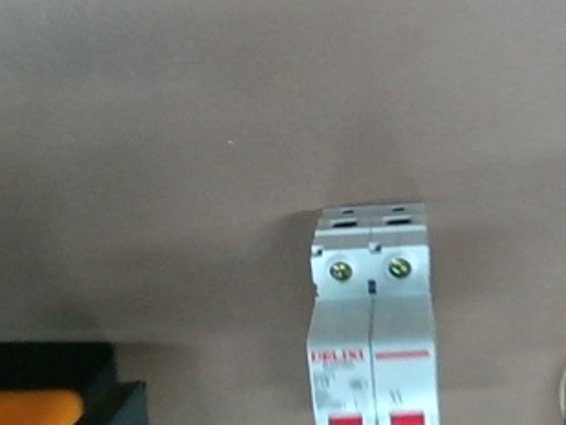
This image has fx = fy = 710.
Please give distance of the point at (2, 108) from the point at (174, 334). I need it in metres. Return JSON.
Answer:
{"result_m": 0.102}
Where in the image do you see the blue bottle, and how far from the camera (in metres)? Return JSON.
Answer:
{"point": null, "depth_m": null}
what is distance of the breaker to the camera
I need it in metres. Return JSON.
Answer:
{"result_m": 0.199}
